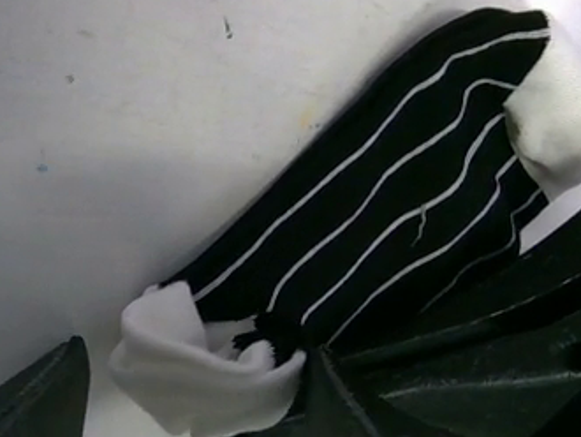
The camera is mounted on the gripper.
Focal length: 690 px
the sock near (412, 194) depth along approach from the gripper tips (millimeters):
49
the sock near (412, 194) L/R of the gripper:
right
